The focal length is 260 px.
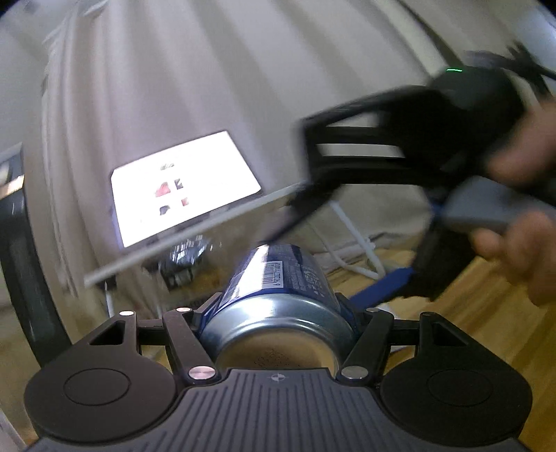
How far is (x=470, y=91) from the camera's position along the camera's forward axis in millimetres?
91

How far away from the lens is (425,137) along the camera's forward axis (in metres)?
0.108

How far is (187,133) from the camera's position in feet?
2.365

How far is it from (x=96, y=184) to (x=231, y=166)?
55.5 centimetres

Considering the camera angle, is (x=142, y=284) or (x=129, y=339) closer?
(x=129, y=339)

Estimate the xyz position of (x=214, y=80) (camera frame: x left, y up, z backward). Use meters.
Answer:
(0.205, 0.496, -0.721)

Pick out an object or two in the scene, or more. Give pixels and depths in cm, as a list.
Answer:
- blue can [278,278]: 10.6 cm

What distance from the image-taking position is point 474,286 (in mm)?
256

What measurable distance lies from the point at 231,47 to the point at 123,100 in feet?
1.363

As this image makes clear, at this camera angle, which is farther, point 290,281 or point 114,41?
point 114,41

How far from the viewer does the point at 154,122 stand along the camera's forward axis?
70.6 centimetres

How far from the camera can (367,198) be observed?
30.81 inches

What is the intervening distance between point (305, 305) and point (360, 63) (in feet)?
3.205

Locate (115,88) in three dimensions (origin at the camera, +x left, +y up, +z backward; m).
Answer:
(0.576, 0.519, -0.685)

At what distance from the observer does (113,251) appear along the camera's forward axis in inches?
26.95

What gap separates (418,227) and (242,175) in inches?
24.87

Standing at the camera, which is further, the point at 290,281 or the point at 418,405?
the point at 290,281

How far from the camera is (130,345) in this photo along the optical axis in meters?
0.067
